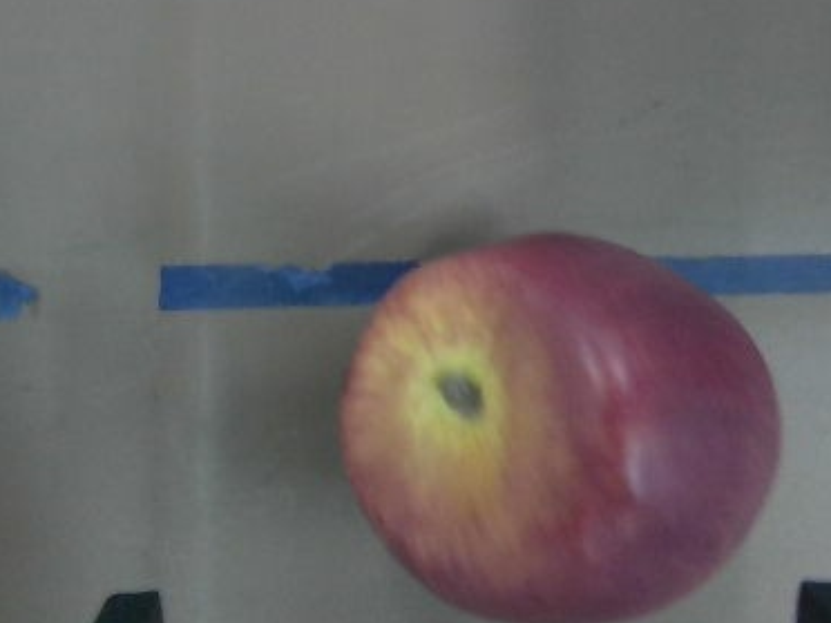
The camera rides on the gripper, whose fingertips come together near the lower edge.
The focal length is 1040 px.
1. distance left right from fingers to the apple?
right 1.8 cm
2. What is the distance between the camera and the apple?
A. 18.5 cm
B. 37.2 cm
A. 18.5 cm
3. I'd like to know the vertical offset, gripper frame, from my fingers' line to the apple.
A. down 2.3 cm
B. up 2.3 cm
B. up 2.3 cm
